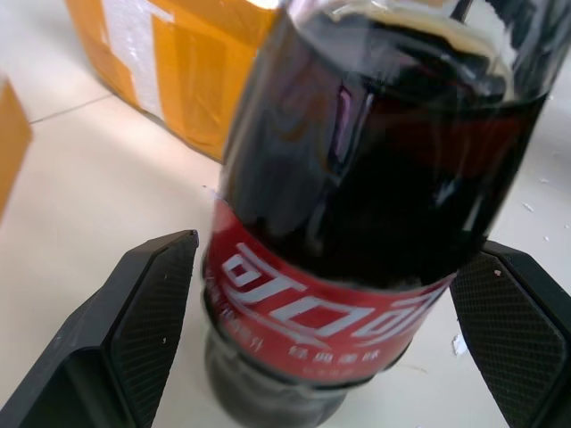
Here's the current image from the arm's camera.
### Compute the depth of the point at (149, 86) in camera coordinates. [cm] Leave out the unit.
20.7

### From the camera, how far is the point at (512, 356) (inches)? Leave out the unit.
2.7

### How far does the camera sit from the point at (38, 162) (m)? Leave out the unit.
0.208

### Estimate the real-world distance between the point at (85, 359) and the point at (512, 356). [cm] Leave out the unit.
7.9

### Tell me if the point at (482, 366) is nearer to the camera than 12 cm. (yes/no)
Yes.

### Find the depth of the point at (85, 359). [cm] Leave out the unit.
5.6

